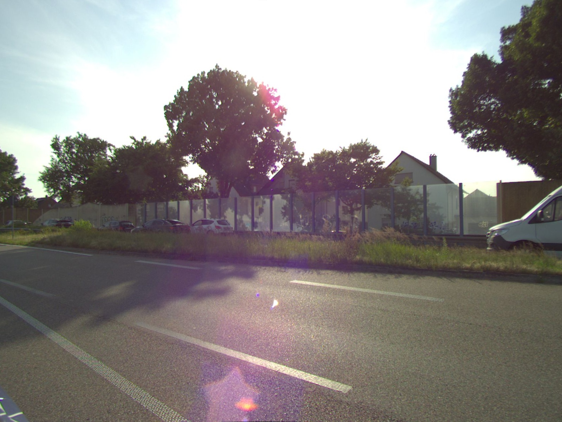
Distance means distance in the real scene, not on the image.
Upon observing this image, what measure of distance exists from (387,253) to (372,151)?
2150 centimetres

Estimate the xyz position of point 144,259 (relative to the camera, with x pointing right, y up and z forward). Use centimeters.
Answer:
(-455, -157, 1150)

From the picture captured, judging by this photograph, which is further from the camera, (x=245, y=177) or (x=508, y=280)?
(x=245, y=177)

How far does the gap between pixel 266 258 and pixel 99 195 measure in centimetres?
4331

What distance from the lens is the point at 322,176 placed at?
29.6 metres

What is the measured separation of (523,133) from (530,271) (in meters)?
14.3

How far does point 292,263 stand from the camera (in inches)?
385

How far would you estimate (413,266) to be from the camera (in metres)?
8.67

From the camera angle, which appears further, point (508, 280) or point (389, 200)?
point (389, 200)

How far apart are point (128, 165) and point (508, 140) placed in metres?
41.7

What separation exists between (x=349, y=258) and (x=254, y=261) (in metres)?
2.79

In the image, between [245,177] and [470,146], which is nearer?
[470,146]

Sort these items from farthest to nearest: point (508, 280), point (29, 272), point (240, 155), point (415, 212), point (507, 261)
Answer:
point (240, 155) > point (415, 212) > point (29, 272) > point (507, 261) > point (508, 280)

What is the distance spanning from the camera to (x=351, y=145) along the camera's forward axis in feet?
98.9

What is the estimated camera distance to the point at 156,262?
34.8 ft

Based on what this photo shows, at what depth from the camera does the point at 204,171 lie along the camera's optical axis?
3986 centimetres

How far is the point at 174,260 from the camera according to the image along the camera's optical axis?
11.1 m

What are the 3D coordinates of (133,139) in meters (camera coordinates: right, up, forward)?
(-20.62, 9.70, 48.09)

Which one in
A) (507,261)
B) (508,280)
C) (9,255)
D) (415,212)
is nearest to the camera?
(508,280)

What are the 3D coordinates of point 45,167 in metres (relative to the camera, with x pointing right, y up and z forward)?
(-38.56, 6.90, 55.56)

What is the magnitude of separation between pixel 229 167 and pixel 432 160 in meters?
33.1

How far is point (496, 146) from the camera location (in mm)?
22915

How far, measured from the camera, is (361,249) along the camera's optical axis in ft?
33.2
